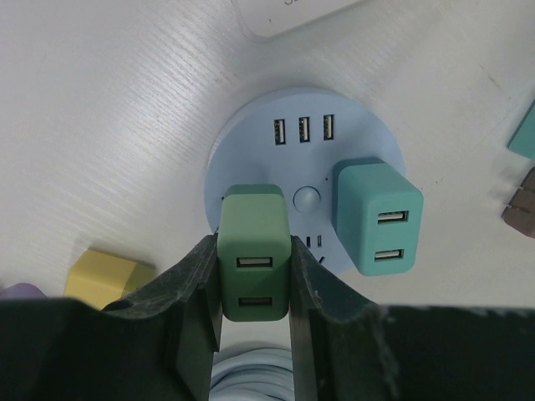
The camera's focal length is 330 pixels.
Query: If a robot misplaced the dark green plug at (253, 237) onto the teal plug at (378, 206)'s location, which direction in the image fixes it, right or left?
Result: Left.
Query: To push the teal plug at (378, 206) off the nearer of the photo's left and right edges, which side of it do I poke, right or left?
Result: Left.
